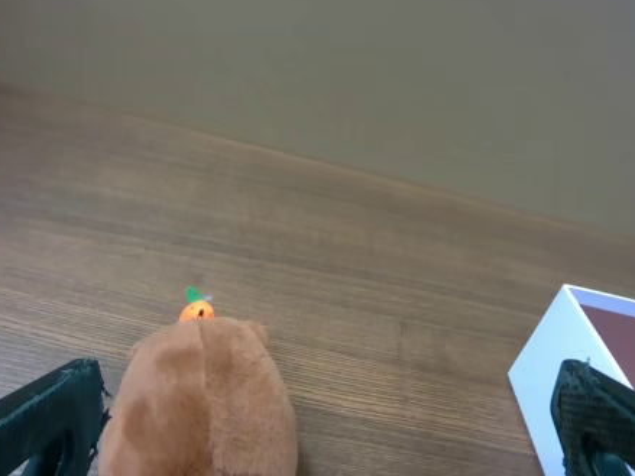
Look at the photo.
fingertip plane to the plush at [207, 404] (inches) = 3
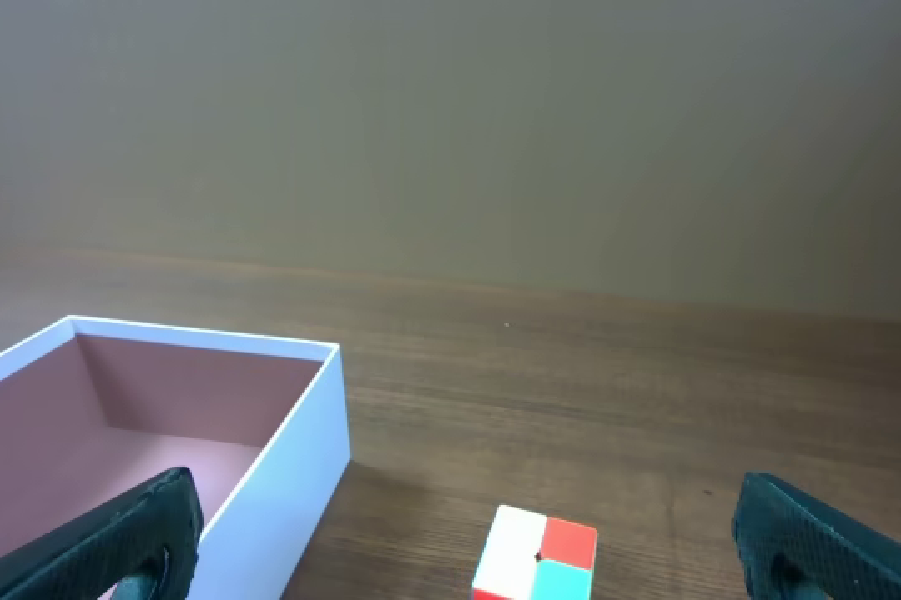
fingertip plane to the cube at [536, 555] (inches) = 4
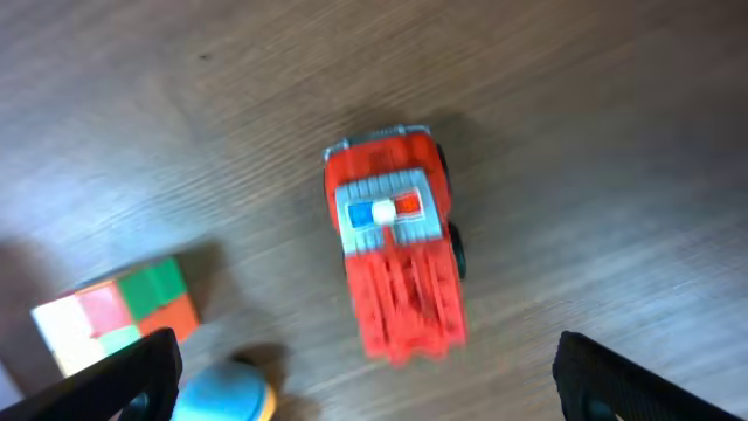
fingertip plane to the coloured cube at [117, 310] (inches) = 3
